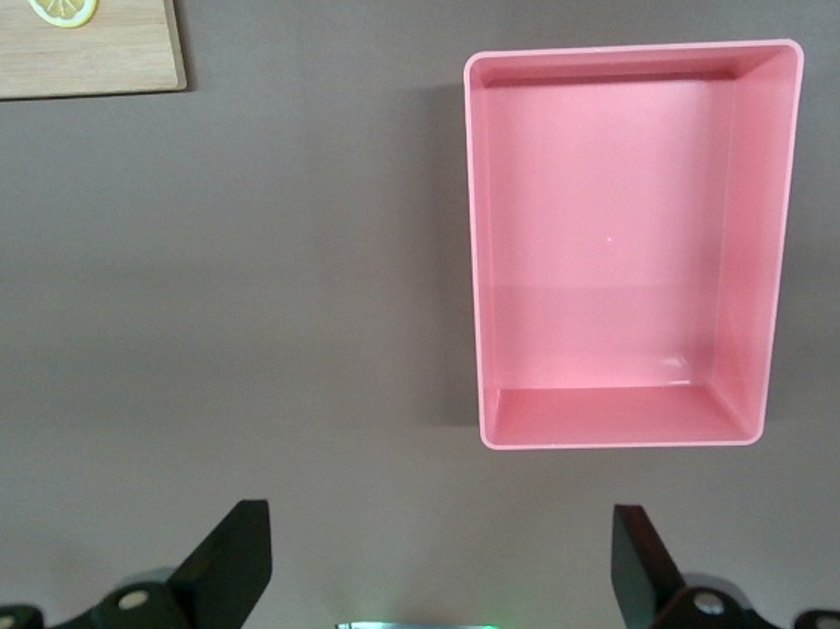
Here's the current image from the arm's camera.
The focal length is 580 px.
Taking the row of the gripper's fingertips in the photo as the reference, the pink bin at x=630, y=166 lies above it.
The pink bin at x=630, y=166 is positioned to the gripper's right.
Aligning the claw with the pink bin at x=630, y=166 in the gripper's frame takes 14.5 cm right and 14.1 cm up.
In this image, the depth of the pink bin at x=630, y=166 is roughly 52.8 cm.
